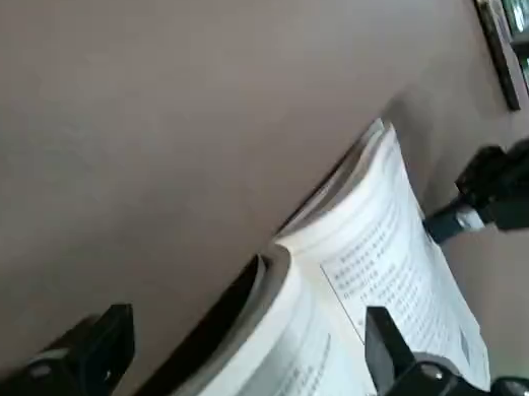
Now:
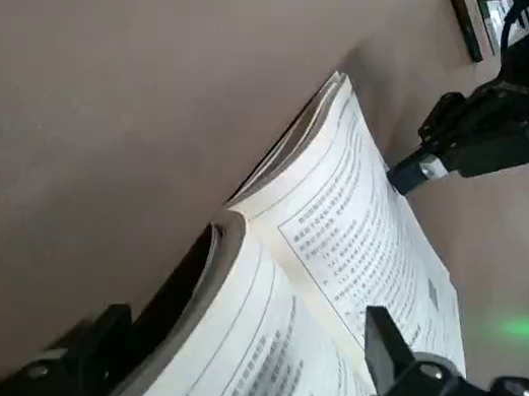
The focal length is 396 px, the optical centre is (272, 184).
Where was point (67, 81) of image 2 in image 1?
[147, 118]
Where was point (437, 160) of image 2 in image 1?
[473, 212]
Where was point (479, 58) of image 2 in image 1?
[516, 107]
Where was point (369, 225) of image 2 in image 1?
[406, 271]
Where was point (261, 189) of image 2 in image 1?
[307, 226]
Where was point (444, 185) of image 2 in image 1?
[480, 238]
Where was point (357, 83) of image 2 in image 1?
[399, 132]
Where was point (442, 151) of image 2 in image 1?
[480, 204]
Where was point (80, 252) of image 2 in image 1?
[145, 273]
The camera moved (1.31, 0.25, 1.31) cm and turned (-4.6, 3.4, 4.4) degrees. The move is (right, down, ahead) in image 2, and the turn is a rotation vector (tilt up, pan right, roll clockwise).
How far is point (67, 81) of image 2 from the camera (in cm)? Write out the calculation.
Same point in image 1: (147, 118)
Lens distortion: small
Without the rotation = (147, 118) rotated by (4.6, -3.4, -4.4) degrees = (112, 94)
Shift in x = 112 - 67 = 45 px
Pixels from centre = 112 - 272 = -160 px
Depth = (focal length * move right - pixels from centre * move ahead) / shift = (396 * 1.31 - (-160) * 1.31) / 45 = (518.76 - (-209.6)) / 45 = 728.36 / 45 = 16.2 cm
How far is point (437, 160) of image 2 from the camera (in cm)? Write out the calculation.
Same point in image 1: (473, 212)
Lens distortion: small
Without the rotation = (473, 212) rotated by (4.6, -3.4, -4.4) degrees = (444, 166)
Shift in x = 444 - 437 = 7 px, too small to triangulate
Depth by eye: about 28.8 cm
